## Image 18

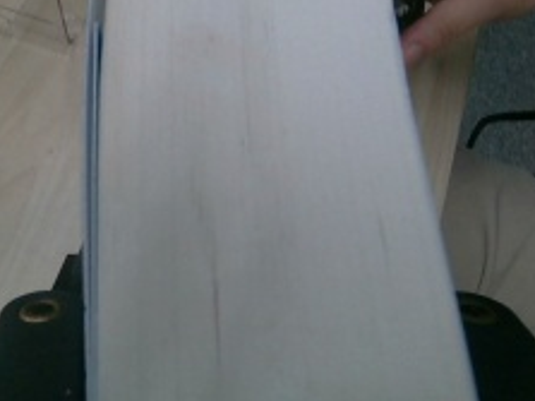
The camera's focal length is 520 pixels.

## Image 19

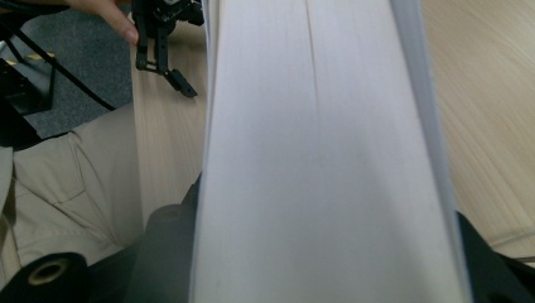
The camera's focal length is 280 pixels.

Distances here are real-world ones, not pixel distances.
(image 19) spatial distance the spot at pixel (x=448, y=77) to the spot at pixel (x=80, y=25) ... 166.4 centimeters
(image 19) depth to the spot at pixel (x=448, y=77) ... 34.6 centimeters
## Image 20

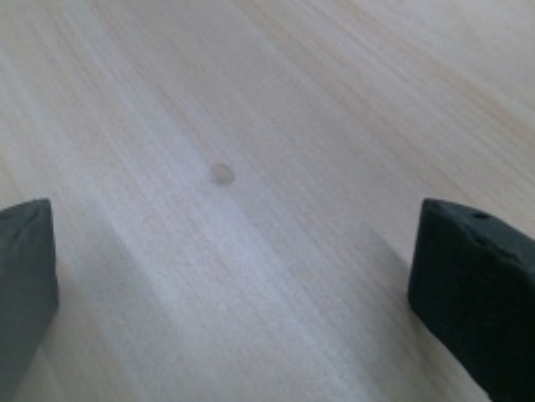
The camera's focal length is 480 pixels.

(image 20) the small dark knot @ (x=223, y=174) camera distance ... 11.9 centimeters
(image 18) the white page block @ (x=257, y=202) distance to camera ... 7.1 centimeters
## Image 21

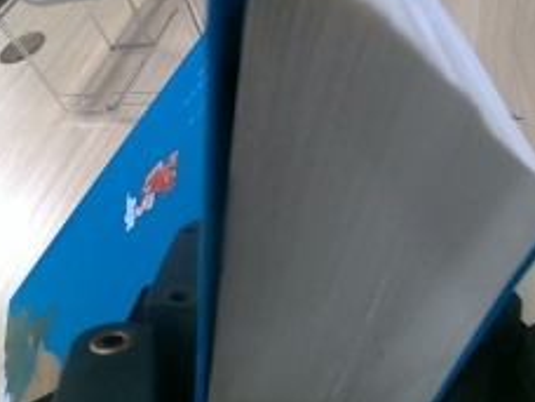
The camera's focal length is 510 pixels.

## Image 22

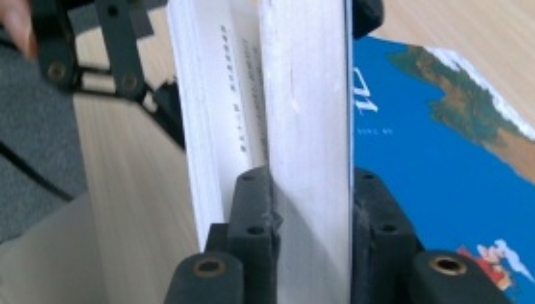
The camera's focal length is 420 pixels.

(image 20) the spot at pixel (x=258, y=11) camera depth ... 14.9 centimeters
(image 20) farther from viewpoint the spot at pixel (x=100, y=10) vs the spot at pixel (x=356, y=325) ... The spot at pixel (x=100, y=10)
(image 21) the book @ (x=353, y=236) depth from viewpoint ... 5.9 centimeters
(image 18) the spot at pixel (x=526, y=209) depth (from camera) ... 42.5 centimeters
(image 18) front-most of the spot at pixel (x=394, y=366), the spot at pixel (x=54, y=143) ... The spot at pixel (x=394, y=366)
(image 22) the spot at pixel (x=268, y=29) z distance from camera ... 8.7 centimeters
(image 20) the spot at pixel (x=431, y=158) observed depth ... 12.9 centimeters
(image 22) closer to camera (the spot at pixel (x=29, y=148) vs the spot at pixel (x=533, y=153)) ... The spot at pixel (x=533, y=153)
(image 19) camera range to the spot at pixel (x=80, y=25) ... 138.6 centimeters
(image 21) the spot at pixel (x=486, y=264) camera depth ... 6.5 centimeters
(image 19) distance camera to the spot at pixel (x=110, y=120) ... 39.1 centimeters
